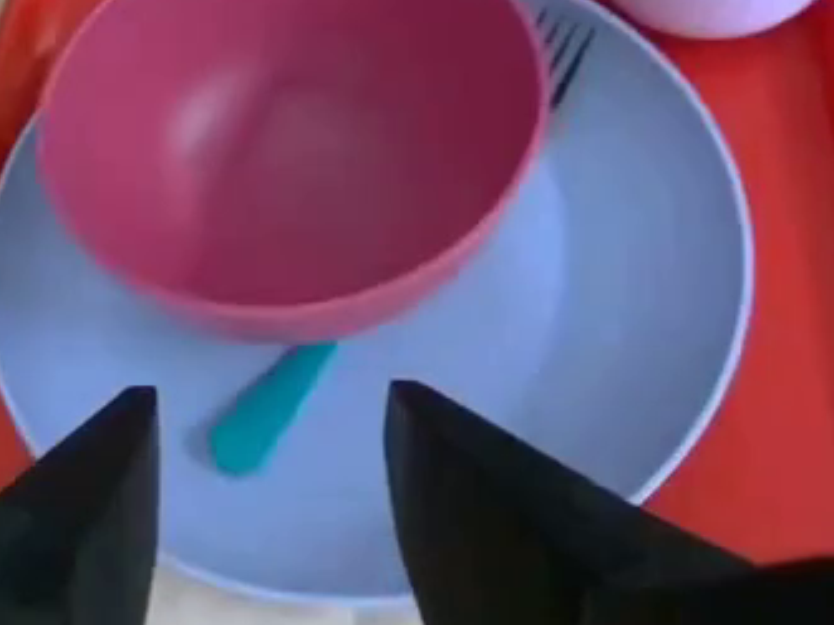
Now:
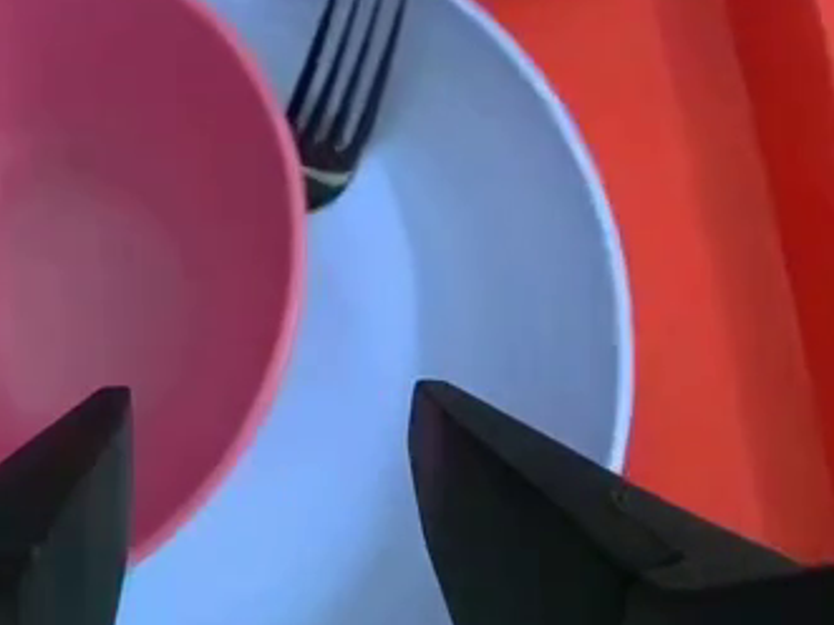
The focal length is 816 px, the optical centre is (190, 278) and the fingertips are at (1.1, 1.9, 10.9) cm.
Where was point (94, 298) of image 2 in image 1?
[325, 186]
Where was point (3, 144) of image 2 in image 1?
[278, 61]
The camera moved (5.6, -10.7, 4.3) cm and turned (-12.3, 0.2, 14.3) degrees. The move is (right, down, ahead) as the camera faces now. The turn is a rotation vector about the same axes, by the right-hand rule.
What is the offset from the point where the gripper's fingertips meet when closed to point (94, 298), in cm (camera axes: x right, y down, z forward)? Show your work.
In image 1: (325, 186)
Lens distortion: small
With the camera's turn undone = (325, 186) rotated by (12.3, -0.2, -14.3) degrees = (278, -29)
Parallax in y = -29 − 298 = -327 px
Pixels from centre = -29 − 278 = -307 px
Depth = (focal length × move down − pixels from centre × move ahead) ÷ parallax = (816 × (-10.7) − (-307) × 4.3) ÷ (-327) = (-8731.2 − (-1320.1)) ÷ (-327) = -7411.1 ÷ (-327) = 22.7 cm
Right of the camera = (x − centre x) × depth ÷ focal length = (94 − 190) × 22.7 ÷ 816 = -2.7 cm
Down from the camera = (y − centre y) × depth ÷ focal length = (298 − 278) × 22.7 ÷ 816 = 0.6 cm
Offset = (right, down, depth) − fingertips = (-2.7, 0.6, 22.7) − (1.1, 1.9, 10.9) = (-3.8, -1.3, 11.8) cm
Between the fingers? no
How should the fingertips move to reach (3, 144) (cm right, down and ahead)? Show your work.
In image 1: (278, 61)
Lens distortion: small
With the camera's turn undone = (278, 61) rotated by (12.3, -0.2, -14.3) degrees = (198, -156)
Parallax in y = -156 − 144 = -300 px
Pixels from centre = -156 − 278 = -434 px
Depth = (focal length × move down − pixels from centre × move ahead) ÷ parallax = (816 × (-10.7) − (-434) × 4.3) ÷ (-300) = (-8731.2 − (-1866.2)) ÷ (-300) = -6865 ÷ (-300) = 22.9 cm
Right of the camera = (x − centre x) × depth ÷ focal length = (3 − 190) × 22.9 ÷ 816 = -5.2 cm
Down from the camera = (y − centre y) × depth ÷ focal length = (144 − 278) × 22.9 ÷ 816 = -3.8 cm
Offset = (right, down, depth) − fingertips = (-5.2, -3.8, 22.9) − (1.1, 1.9, 10.9) = (-6.3, -5.7, 12.0) cm
Between the fingers? no
